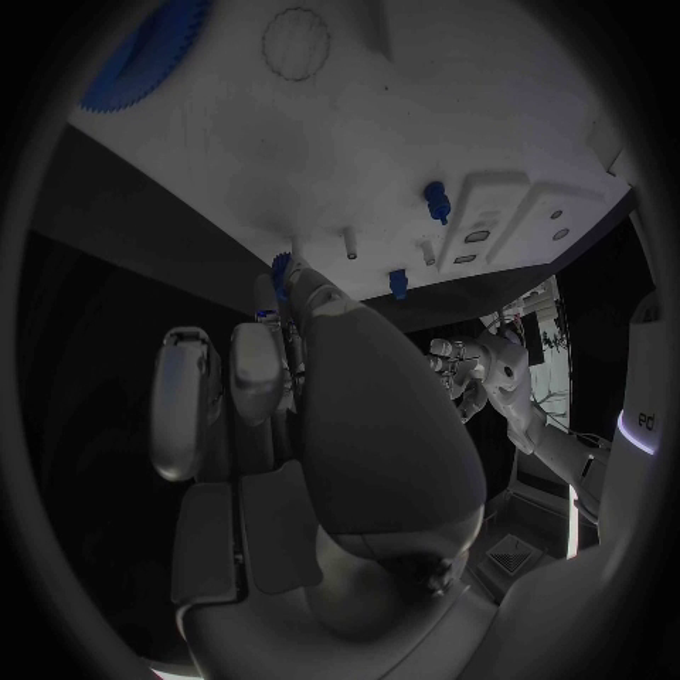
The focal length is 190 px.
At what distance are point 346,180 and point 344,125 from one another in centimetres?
3.0

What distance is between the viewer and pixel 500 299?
14.01 inches

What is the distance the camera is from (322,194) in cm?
10.0

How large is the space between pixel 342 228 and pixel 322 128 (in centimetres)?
6.9

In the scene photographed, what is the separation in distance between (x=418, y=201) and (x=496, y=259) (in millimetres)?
140

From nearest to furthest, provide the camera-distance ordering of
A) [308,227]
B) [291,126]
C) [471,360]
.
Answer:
1. [291,126]
2. [308,227]
3. [471,360]

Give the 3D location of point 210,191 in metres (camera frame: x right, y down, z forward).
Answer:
(-0.068, -0.064, 0.080)

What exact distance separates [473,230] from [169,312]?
0.299 meters

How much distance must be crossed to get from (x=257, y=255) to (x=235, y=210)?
0.047 metres

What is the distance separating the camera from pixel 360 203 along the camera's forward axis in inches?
4.35

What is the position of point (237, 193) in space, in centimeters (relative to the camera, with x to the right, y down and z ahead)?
(-5.4, -6.5, 8.6)

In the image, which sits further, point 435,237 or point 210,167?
point 435,237

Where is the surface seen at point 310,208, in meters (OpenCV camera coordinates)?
(-0.015, -0.065, 0.109)

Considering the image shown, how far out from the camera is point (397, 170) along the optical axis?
8.8cm

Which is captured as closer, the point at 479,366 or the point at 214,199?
the point at 214,199

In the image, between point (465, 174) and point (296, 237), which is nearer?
point (465, 174)

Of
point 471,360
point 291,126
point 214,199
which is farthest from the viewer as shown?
point 471,360

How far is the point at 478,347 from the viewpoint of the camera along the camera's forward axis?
0.267 metres

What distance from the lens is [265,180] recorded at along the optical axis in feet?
0.276

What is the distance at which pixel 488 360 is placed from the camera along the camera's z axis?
10.78 inches

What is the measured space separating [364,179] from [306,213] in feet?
0.132

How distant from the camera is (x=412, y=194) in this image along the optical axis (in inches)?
4.11

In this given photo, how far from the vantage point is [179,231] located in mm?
99
